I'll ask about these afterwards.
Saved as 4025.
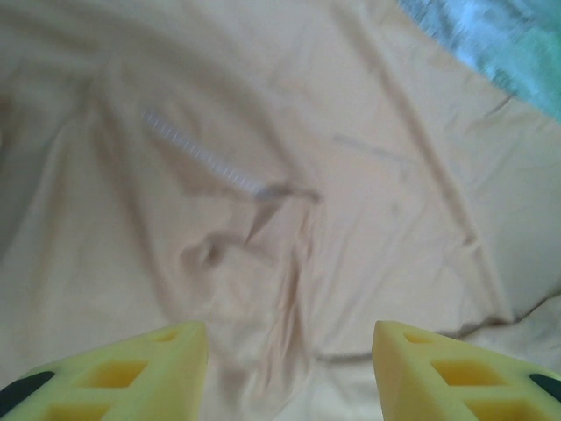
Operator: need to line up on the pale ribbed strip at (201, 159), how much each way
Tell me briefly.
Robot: 4 cm to the left and 2 cm up.
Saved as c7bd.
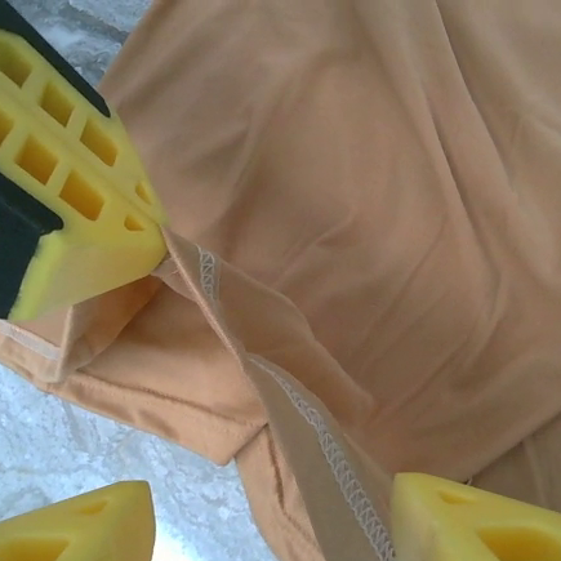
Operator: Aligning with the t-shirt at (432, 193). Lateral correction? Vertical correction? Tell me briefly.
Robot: 7 cm to the right and 2 cm up.
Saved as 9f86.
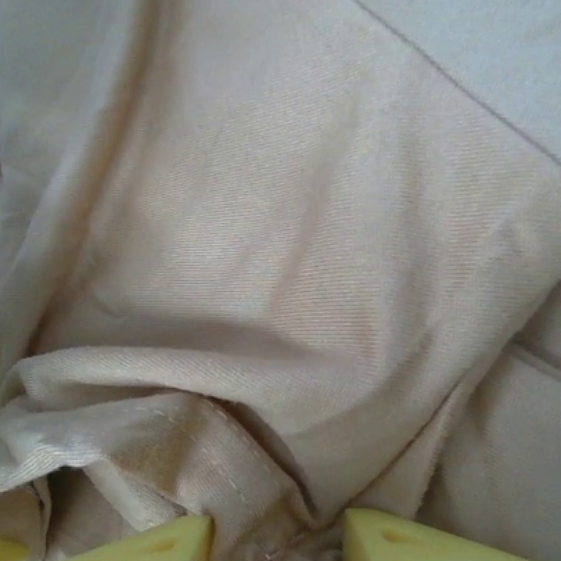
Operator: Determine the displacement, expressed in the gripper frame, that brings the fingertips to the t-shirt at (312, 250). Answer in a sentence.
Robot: Go 1 cm to the right, 4 cm up and 2 cm forward.
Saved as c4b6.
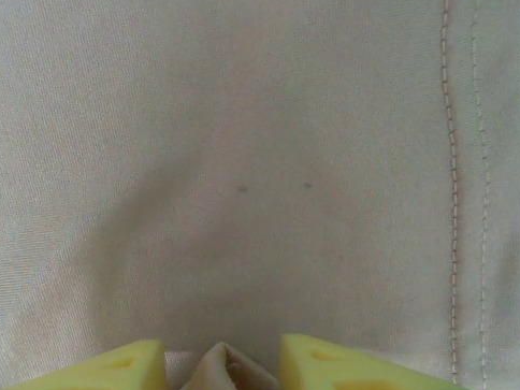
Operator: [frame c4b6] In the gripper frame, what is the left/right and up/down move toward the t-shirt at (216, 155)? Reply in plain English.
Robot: 0 cm to the left and 4 cm up, then it's aligned.
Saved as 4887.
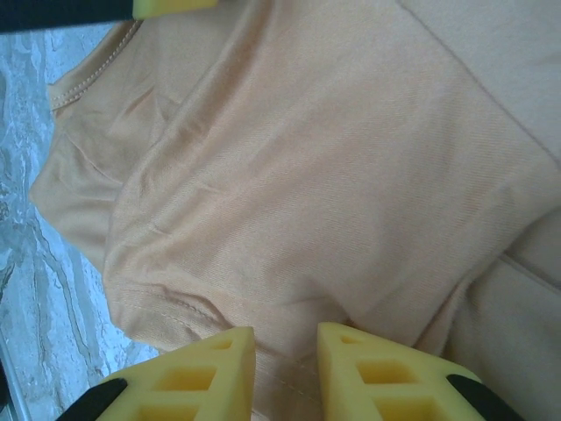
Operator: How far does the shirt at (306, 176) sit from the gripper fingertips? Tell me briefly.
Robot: The shirt at (306, 176) is 5 cm away.
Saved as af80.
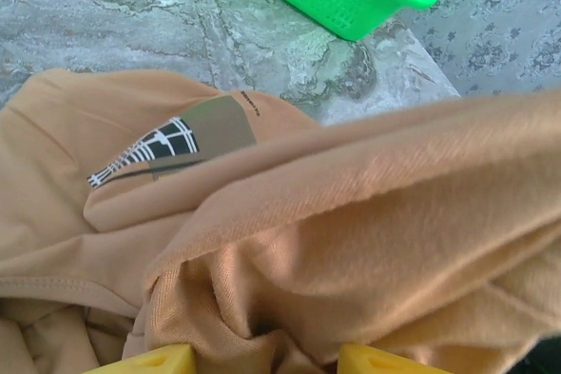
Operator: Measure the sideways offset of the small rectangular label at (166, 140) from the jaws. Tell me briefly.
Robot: About 6 cm to the left, I think.
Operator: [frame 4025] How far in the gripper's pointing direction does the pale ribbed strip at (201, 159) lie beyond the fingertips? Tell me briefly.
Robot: Approx. 9 cm.
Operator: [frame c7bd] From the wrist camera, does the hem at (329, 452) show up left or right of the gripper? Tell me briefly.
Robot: Looks like right.
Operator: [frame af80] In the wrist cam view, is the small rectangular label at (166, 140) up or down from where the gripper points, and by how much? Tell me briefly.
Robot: Roughly 2 cm up.
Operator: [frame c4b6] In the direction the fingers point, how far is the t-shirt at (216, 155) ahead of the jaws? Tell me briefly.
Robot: 2 cm in the pointing direction.
